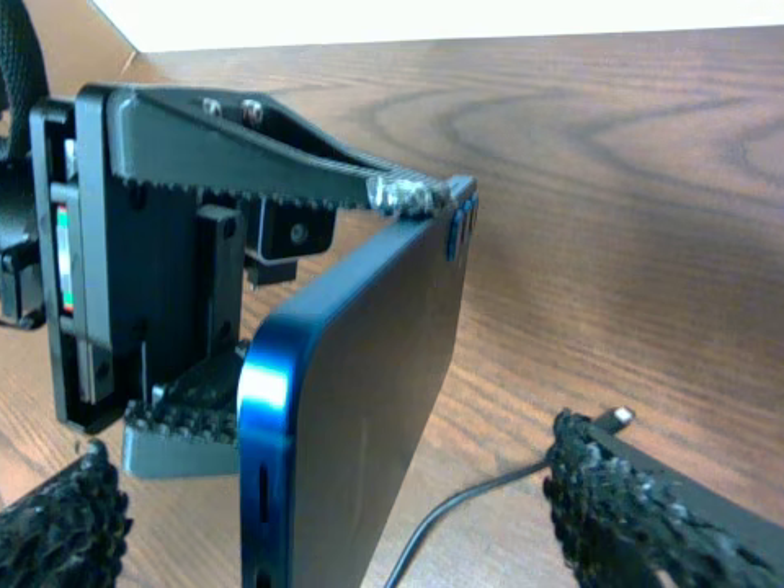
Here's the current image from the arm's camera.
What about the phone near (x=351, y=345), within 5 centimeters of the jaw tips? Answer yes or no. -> yes
